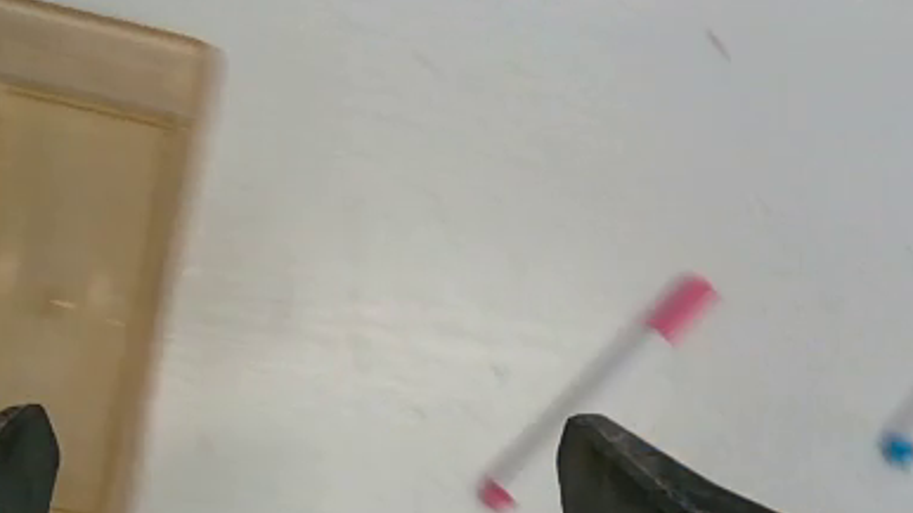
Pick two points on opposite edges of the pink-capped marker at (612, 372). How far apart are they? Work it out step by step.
Real span ~ 12.7 cm
Endpoints: (481, 502), (706, 282)
Span in pixels = sqrt((706 - 481)**2 + (502 - 282)**2) = 315 px
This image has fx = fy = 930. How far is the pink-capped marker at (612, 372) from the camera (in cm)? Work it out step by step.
Depth = focal length * real span / span in pixels = 930 * 12.7 / 315 = 37.5 cm
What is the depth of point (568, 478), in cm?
14.4
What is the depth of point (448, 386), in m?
0.349
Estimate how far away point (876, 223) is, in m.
0.389
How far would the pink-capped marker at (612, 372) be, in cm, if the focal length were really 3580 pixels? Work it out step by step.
Depth = focal length * real span / span in pixels = 3580 * 12.7 / 315 = 144.3 cm
